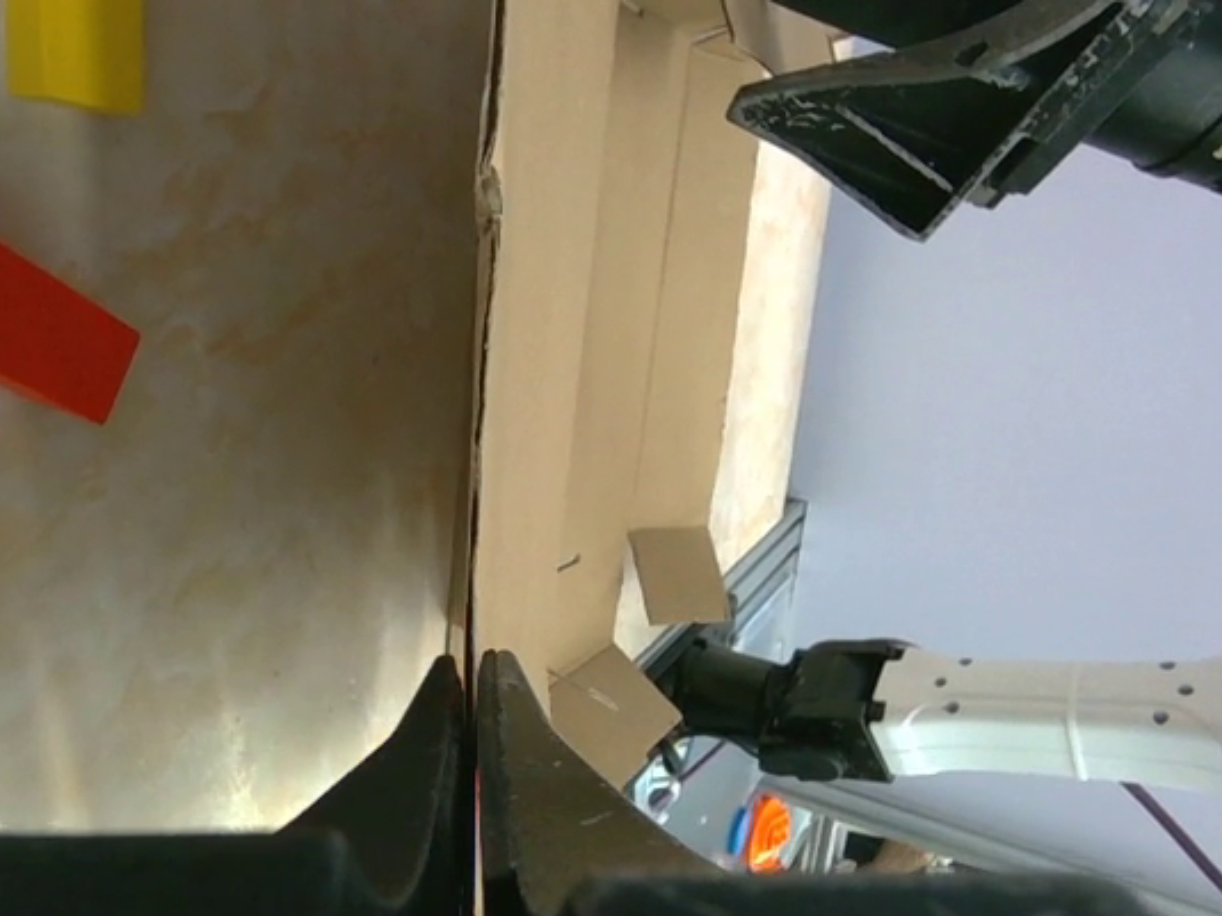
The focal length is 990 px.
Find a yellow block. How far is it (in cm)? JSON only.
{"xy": [53, 74], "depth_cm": 20.7}
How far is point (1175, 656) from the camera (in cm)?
80.3
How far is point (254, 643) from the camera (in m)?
0.314
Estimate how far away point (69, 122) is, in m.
0.220
